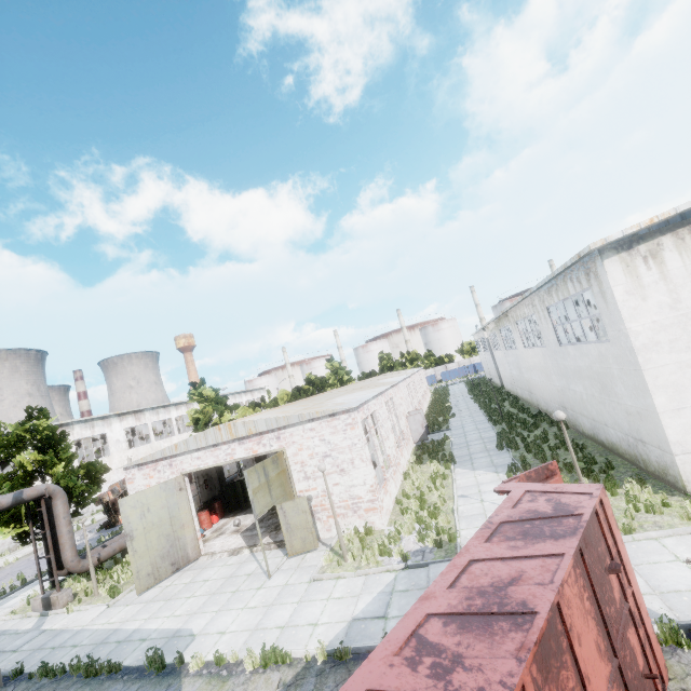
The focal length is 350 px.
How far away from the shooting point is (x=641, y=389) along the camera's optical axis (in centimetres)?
1104

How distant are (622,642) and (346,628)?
21.0 ft

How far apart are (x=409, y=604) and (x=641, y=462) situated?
33.0ft

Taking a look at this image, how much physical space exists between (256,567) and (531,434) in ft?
55.4

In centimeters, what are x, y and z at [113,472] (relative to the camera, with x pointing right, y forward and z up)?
(-2600, 3878, -1424)

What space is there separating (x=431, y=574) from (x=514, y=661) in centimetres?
780

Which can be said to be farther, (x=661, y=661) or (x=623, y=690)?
(x=661, y=661)

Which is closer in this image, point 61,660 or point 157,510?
point 61,660

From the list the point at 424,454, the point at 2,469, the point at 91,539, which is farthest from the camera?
the point at 2,469

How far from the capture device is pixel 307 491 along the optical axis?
1488 centimetres

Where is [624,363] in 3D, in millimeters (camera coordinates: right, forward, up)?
(9385, 11617, -599)

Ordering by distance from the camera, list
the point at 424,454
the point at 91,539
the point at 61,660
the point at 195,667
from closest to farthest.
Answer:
1. the point at 195,667
2. the point at 61,660
3. the point at 424,454
4. the point at 91,539

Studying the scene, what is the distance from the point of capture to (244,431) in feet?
50.9

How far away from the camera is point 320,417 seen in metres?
14.8

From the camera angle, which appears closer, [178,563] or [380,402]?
[178,563]

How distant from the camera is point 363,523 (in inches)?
558

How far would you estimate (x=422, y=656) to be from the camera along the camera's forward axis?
3.55m

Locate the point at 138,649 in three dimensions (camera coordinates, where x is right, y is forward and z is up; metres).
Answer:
(-6.29, 10.52, -9.25)

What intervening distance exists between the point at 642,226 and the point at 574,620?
11.0m

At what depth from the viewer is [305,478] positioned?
14922mm

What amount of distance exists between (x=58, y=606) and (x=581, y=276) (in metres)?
25.4

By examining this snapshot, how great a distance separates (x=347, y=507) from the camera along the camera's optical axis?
47.2ft

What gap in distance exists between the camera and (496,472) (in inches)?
650
